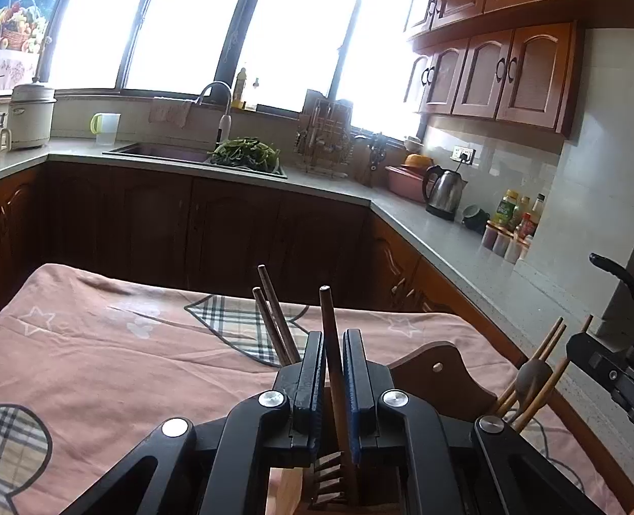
Could you tell me how far apart the wooden board at (437, 373) and the pink cloth at (91, 358) really are (centimeters)?
Answer:
~35.2 centimeters
Where along the depth axis is the kettle at (442, 190), counting from the camera (centimeters)?
Answer:
~133.9 centimeters
Given the wooden board at (437, 373) and the wooden utensil holder at (340, 511), return the one closer to the camera.
Answer:
The wooden utensil holder
Given the pink cloth at (91, 358) and the spot at (440, 16), return the one farther from the camera.
Answer:
The spot at (440, 16)
Now find how far the wooden utensil holder at (340, 511) is from the kettle at (442, 190). Use centimeters.
Answer:
~141.0 centimeters
Tell me which of the spot at (307, 154) and the spot at (95, 346) is more distant from the lens.
Answer:
The spot at (307, 154)
I need to know which is nearer the camera, the spot at (429, 1) or the spot at (268, 51).
Answer:
The spot at (429, 1)
